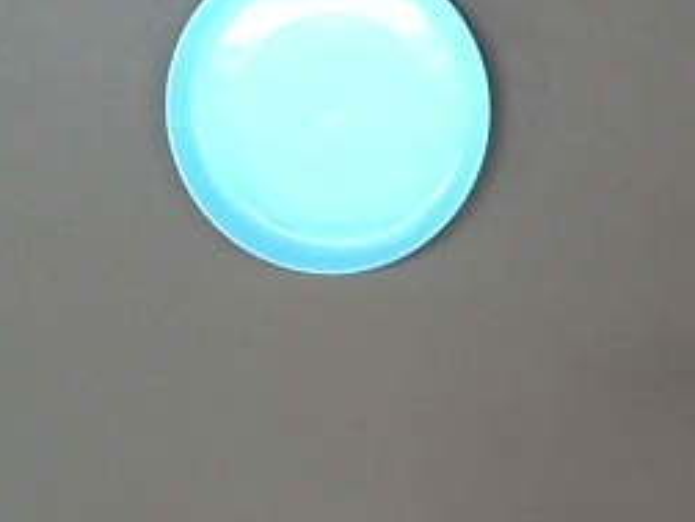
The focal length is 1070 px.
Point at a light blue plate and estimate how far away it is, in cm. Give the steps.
Position in the image: (326, 89)
Endpoints: (166, 109), (489, 109)
Size in the image = 489 - 166 = 323 px
Real size ≈ 18.5 cm
Distance = focal length × real size / size in the image = 1070 × 18.5 / 323 = 61.3 cm
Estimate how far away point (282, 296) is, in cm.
63.8
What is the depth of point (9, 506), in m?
0.67
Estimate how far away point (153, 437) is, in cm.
65.6
